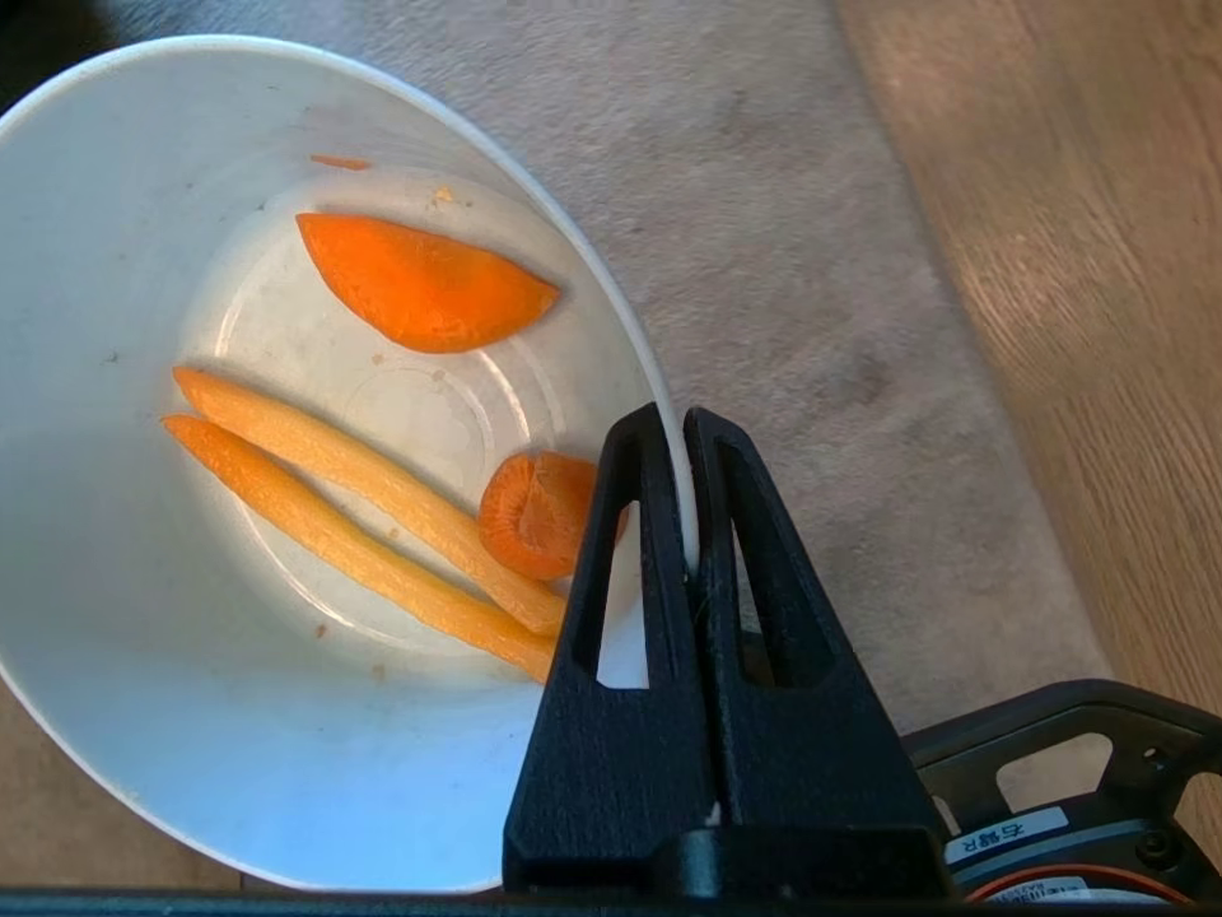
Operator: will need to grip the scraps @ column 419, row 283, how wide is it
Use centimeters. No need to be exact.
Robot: approximately 2 centimeters
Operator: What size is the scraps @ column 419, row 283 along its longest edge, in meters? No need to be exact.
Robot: approximately 0.04 meters
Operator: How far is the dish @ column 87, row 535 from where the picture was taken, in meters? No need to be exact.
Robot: approximately 0.14 meters
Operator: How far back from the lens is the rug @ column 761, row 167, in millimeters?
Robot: approximately 700 millimeters
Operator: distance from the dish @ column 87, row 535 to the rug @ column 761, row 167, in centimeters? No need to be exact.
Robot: approximately 66 centimeters
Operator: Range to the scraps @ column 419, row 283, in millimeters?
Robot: approximately 135 millimeters
